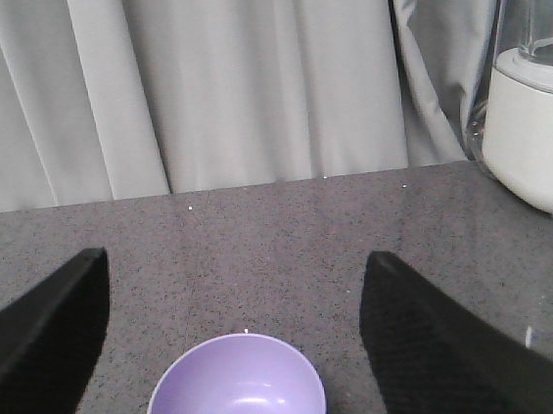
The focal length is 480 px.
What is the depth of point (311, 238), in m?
0.620
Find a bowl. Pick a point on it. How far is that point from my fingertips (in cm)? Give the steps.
Where the fingertips would meet: at (238, 282), depth ≈ 12.0 cm
Bowl: at (234, 374), depth ≈ 41.8 cm
Forward = object depth - fingertip depth = 41.8 - 12.0 = 29.8 cm
Right of the fingertips ≈ -0.3 cm
Down from the fingertips ≈ 15.3 cm
Total distance = √(forward² + right² + down²) = √(29.8² + (-0.3)² + 15.3²) = 33.5 cm
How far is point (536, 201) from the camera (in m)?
0.581
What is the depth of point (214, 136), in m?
0.751
